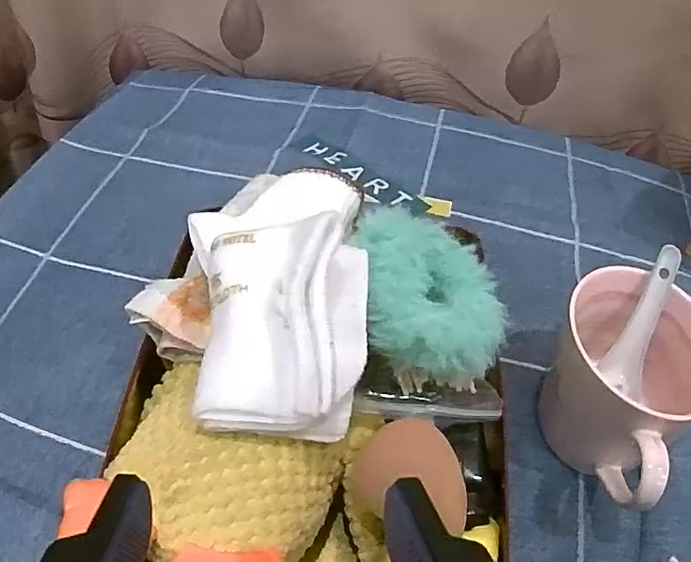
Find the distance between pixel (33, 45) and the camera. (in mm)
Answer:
498mm.
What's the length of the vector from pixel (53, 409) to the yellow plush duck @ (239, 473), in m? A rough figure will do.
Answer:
0.16m.
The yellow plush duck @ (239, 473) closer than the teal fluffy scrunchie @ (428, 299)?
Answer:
Yes.
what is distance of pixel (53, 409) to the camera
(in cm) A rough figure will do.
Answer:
29cm.
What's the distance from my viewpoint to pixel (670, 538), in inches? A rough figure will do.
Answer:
10in.
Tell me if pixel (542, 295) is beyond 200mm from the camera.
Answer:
Yes.
